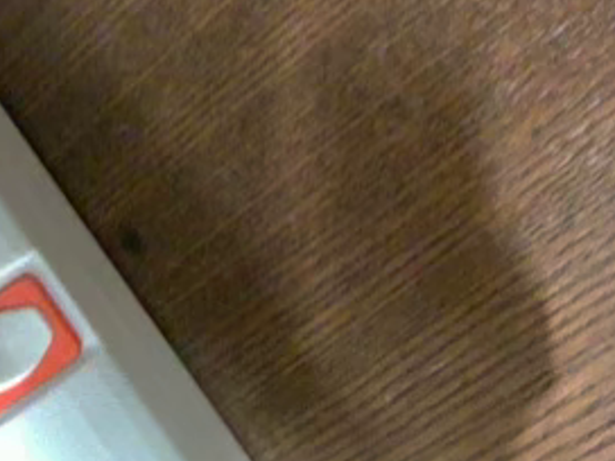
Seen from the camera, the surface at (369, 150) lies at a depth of 122 millimetres.
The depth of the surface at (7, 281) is 116 millimetres.
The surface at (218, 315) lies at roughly 133 millimetres from the camera.
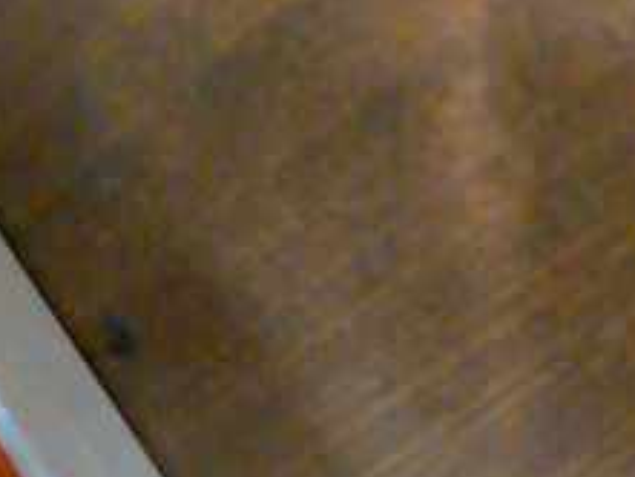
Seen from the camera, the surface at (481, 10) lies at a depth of 105 millimetres.
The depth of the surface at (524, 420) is 111 millimetres.
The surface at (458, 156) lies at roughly 108 millimetres from the camera.
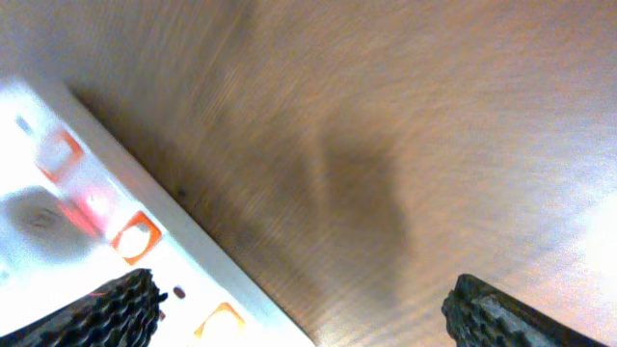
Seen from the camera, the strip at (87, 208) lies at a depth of 139 millimetres.
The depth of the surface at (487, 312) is 76 millimetres.
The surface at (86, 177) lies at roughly 140 millimetres from the camera.
